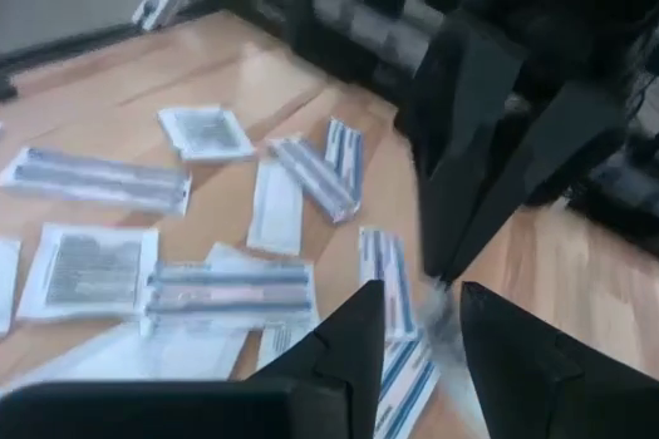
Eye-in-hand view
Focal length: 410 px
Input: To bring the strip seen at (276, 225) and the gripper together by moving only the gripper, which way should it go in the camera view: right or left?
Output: left
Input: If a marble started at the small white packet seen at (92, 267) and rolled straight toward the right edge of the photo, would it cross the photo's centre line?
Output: yes
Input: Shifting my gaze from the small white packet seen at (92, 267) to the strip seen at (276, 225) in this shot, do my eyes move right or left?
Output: right
